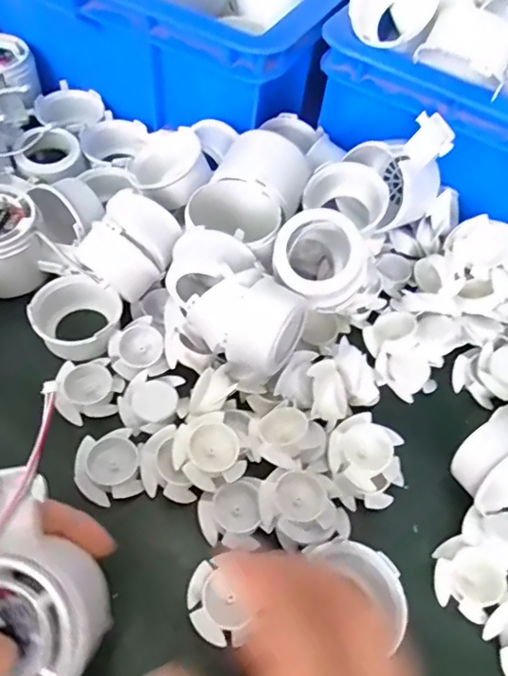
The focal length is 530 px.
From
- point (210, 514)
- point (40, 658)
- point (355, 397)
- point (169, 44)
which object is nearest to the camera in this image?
point (40, 658)

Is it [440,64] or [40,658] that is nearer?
[40,658]

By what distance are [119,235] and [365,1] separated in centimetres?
22.2

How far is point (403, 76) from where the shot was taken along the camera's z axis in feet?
1.102

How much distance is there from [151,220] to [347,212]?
0.144 m

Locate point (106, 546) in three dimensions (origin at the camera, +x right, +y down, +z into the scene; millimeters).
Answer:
(-63, 90, 228)

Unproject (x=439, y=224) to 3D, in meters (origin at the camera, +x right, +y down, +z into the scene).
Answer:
(0.130, -0.080, 0.372)

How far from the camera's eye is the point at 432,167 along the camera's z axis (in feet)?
1.157

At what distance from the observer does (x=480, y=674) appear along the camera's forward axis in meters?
0.263

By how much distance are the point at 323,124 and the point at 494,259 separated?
0.157 meters

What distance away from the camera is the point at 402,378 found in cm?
34.4

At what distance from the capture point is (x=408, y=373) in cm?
34.4

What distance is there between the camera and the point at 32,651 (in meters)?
0.175

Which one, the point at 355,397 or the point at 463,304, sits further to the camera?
the point at 463,304

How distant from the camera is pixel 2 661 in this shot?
170mm

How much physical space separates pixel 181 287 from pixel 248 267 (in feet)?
0.139

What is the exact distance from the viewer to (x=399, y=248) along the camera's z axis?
39.2cm

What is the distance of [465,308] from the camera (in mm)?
365

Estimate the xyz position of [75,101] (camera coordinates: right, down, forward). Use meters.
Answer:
(-0.152, -0.201, 0.450)

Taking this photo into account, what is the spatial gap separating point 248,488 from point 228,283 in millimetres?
112

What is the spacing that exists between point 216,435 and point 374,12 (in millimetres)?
295

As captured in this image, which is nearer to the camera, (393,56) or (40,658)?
(40,658)

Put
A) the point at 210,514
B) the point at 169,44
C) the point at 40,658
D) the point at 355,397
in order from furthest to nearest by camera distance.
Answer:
the point at 169,44 → the point at 355,397 → the point at 210,514 → the point at 40,658
